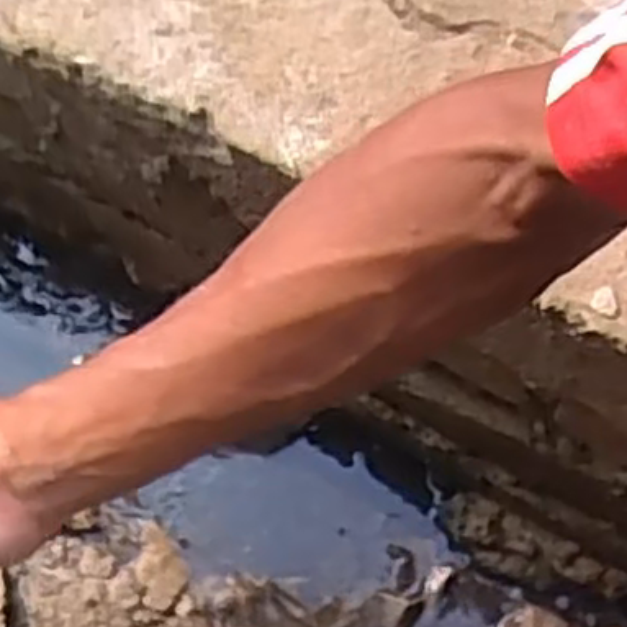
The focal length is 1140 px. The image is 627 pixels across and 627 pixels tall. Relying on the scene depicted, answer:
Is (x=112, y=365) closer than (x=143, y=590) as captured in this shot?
Yes

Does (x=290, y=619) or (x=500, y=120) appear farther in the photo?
(x=290, y=619)

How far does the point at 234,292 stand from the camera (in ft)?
1.45

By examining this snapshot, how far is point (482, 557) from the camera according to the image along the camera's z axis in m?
0.89

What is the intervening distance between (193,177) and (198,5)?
0.320 feet

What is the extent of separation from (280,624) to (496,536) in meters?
0.18

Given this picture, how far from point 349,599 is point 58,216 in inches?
14.82

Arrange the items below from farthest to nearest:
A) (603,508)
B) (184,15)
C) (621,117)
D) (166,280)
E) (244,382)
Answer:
(166,280) → (603,508) → (184,15) → (244,382) → (621,117)

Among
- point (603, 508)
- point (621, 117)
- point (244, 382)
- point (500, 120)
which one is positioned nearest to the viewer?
point (621, 117)

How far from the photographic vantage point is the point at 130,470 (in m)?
0.47

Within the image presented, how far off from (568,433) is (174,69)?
1.054 ft

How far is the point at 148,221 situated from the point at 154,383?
36.6cm

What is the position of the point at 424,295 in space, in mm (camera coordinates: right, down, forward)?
(42, -7, 425)

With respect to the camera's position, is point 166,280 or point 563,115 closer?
point 563,115

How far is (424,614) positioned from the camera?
2.907 feet

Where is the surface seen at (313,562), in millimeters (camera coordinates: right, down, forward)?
(0, 200, 910)

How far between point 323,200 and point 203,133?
0.763 feet

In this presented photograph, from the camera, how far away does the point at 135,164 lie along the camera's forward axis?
0.73 meters

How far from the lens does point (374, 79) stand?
0.64 meters

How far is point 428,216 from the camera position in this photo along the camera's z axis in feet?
1.35

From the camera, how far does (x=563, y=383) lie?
0.64 metres

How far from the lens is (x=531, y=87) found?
1.314 ft

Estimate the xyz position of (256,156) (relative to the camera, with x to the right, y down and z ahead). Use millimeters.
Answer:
(-30, -84, 628)
